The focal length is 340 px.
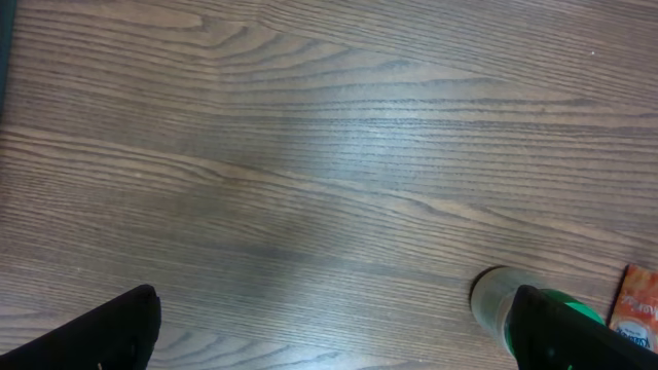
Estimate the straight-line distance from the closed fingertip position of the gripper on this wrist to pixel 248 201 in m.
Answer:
0.22

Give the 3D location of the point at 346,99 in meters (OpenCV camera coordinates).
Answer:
(0.015, -0.079, 0.303)

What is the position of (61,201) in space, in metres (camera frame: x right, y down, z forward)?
(-0.240, 0.014, 0.294)

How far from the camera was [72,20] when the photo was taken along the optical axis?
282mm

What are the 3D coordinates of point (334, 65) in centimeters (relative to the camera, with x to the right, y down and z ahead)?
(0.4, -10.8, 30.0)

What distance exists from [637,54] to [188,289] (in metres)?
0.48

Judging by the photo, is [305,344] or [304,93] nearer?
[304,93]

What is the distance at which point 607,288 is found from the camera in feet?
1.10

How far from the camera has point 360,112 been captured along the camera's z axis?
30.5 cm

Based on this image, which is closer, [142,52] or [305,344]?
[142,52]

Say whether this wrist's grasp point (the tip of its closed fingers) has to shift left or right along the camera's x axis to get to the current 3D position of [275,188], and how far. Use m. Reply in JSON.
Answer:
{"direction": "left", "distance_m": 0.050}

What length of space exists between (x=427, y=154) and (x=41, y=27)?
35.3 centimetres

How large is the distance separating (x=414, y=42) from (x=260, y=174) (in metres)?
0.18

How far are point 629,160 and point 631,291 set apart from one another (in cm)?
12.7

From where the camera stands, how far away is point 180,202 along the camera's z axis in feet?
0.99

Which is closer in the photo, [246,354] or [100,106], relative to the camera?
[100,106]

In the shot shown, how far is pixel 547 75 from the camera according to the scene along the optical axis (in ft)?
1.03

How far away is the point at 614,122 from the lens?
322mm

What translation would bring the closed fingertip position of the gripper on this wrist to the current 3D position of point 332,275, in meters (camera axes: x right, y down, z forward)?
(0.003, 0.051, 0.221)

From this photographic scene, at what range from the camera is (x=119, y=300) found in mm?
81

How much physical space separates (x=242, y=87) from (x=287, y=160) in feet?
0.25

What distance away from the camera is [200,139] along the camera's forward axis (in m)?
0.30

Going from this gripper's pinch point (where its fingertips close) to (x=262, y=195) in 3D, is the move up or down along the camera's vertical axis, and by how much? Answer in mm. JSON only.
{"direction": "up", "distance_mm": 25}

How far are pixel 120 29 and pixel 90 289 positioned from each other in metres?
0.23

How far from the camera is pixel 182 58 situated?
0.953ft
